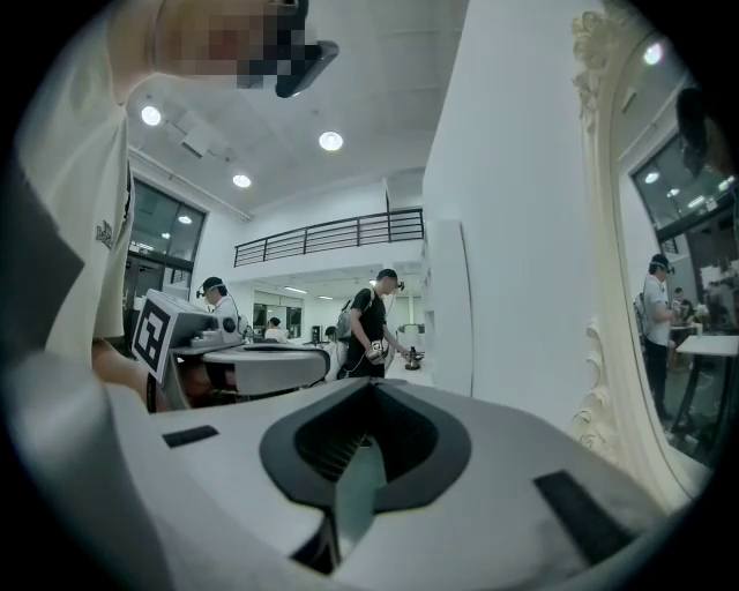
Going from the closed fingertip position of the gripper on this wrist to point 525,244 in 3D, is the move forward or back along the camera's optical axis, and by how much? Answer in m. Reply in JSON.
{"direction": "forward", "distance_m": 0.346}

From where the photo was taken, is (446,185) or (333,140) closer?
(446,185)

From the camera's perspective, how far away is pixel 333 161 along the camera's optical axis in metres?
3.746

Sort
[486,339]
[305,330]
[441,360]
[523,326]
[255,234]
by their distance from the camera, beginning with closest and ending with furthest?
[523,326] < [486,339] < [441,360] < [255,234] < [305,330]

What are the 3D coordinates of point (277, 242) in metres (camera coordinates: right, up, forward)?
(-2.701, 1.441, 4.581)

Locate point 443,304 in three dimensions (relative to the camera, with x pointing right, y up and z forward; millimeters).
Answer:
(475, -75, 1082)

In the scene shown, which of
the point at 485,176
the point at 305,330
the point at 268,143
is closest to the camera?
the point at 485,176

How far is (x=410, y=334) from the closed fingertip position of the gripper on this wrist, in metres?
1.419

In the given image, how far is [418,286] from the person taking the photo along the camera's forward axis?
190.90 inches

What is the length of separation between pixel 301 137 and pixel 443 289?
4.583m

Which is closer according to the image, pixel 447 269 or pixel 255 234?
pixel 447 269

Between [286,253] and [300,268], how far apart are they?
75.3 cm

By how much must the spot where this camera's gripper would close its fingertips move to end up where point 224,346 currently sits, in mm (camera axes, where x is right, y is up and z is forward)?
(-134, 1, 28)

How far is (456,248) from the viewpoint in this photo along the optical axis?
1.110 m

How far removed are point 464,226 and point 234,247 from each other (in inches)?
256.78

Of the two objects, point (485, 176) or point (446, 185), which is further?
point (446, 185)

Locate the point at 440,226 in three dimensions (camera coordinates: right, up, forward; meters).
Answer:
(0.498, 0.474, 1.157)

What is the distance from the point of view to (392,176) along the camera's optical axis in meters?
4.105

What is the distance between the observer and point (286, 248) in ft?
14.665

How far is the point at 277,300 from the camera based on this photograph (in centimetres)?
602.1

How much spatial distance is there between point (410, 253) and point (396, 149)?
2.651 metres

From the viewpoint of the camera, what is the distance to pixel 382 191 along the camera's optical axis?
415.6cm

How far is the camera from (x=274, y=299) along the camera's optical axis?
6023mm

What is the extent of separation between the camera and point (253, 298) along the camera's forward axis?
5803mm

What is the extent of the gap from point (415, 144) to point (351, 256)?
3.148 metres

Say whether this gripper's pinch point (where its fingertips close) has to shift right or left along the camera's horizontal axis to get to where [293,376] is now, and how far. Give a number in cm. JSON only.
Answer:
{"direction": "left", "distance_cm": 5.3}

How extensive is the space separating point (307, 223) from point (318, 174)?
136.8cm
